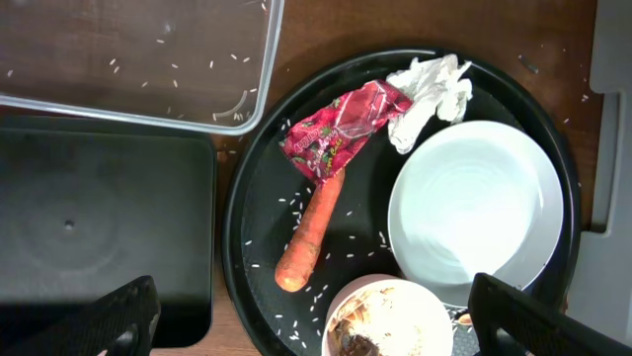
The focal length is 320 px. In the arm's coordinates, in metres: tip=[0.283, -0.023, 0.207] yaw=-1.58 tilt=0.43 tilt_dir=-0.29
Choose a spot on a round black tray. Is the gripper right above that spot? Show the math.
Round black tray: pixel (260, 222)
Spot straight below the gripper: (287, 203)
Gap right in the picture ≈ -0.026 m
Gap up in the picture ≈ -0.018 m
Picture right, in the arm's axes = (cos(yaw), sin(yaw)) = (cos(-1.58), sin(-1.58)) = (-0.009, -1.000)
Picture up, in the arm's axes = (-sin(yaw), cos(yaw)) = (1.000, -0.009)
Move = gap right × picture right + gap up × picture up = -0.026 × (-0.009, -1.000) + (-0.018) × (1.000, -0.009) = (-0.018, 0.026) m
New position = tip + move = (0.283, -0.023) + (-0.018, 0.026) = (0.265, 0.003) m
Length of the move = √((-0.018)² + 0.026²) = 0.032 m
Lined up (within 0.02 m)? 0.032 ≥ 0.02, so no
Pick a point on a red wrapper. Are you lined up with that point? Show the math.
Red wrapper: pixel (323, 141)
Spot straight below the gripper: (287, 203)
Gap right in the picture ≈ 0.032 m
Gap up in the picture ≈ 0.059 m
Picture right, in the arm's axes = (cos(yaw), sin(yaw)) = (cos(-1.58), sin(-1.58)) = (-0.009, -1.000)
Picture up, in the arm's axes = (-sin(yaw), cos(yaw)) = (1.000, -0.009)
Move = gap right × picture right + gap up × picture up = 0.032 × (-0.009, -1.000) + 0.059 × (1.000, -0.009) = (0.059, -0.033) m
New position = tip + move = (0.283, -0.023) + (0.059, -0.033) = (0.342, -0.056) m
Length of the move = √(0.059² + (-0.033)²) = 0.068 m
Lined up (within 0.02 m)? 0.068 ≥ 0.02, so no
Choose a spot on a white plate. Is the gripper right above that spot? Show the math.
White plate: pixel (477, 209)
Spot straight below the gripper: (287, 203)
Gap right in the picture ≈ 0.199 m
Gap up in the picture ≈ -0.006 m
Picture right, in the arm's axes = (cos(yaw), sin(yaw)) = (cos(-1.58), sin(-1.58)) = (-0.009, -1.000)
Picture up, in the arm's axes = (-sin(yaw), cos(yaw)) = (1.000, -0.009)
Move = gap right × picture right + gap up × picture up = 0.199 × (-0.009, -1.000) + (-0.006) × (1.000, -0.009) = (-0.008, -0.199) m
New position = tip + move = (0.283, -0.023) + (-0.008, -0.199) = (0.275, -0.222) m
Length of the move = √((-0.008)² + (-0.199)²) = 0.199 m
Lined up (within 0.02 m)? 0.199 ≥ 0.02, so no
